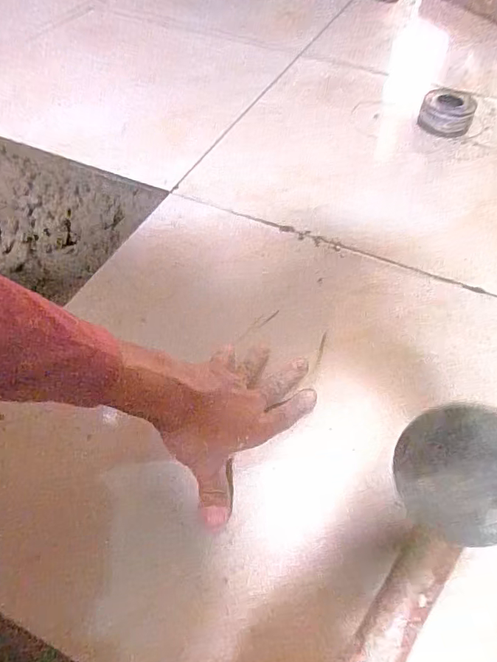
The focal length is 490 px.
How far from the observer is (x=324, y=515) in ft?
1.36

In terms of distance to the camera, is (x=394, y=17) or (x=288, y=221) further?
(x=394, y=17)

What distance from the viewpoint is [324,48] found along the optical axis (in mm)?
1005

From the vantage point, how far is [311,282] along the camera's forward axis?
1.913 feet

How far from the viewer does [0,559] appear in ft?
1.31

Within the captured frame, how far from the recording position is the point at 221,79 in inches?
38.40

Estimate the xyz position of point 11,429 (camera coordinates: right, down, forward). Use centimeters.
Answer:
(-22.3, 9.3, 46.1)

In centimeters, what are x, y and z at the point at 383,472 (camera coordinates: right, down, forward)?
(12.1, 12.6, 43.4)

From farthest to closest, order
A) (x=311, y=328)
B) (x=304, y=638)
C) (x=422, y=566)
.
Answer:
1. (x=311, y=328)
2. (x=304, y=638)
3. (x=422, y=566)

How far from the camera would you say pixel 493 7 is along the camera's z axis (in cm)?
113.1

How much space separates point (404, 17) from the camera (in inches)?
46.78

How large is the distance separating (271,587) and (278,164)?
0.57 metres

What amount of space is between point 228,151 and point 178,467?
1.713ft

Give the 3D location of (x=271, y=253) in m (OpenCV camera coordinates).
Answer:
(0.029, -0.097, 0.608)

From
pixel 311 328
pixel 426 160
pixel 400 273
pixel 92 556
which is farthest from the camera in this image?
pixel 426 160

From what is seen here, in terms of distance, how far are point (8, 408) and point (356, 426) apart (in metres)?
0.34

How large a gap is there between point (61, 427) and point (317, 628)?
10.95 inches

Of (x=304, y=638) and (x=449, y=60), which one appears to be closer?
(x=304, y=638)

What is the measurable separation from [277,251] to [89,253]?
246 mm

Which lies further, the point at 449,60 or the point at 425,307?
the point at 449,60

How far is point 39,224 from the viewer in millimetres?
666

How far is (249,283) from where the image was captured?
57.5 centimetres

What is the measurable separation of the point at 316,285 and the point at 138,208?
0.980ft
